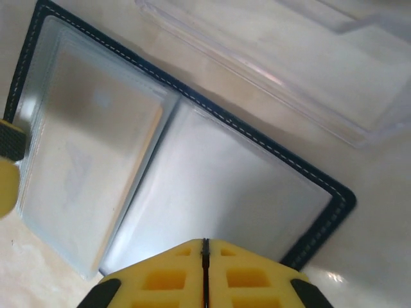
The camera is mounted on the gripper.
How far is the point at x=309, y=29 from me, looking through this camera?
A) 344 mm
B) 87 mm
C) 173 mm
B

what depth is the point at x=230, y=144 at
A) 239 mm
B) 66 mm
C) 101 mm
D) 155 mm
C

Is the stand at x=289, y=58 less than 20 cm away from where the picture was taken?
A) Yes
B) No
A

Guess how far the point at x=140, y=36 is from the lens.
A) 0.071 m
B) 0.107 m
B

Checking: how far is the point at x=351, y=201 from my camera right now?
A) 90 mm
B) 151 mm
A

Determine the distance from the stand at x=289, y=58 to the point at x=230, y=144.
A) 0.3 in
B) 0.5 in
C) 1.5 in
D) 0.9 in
C

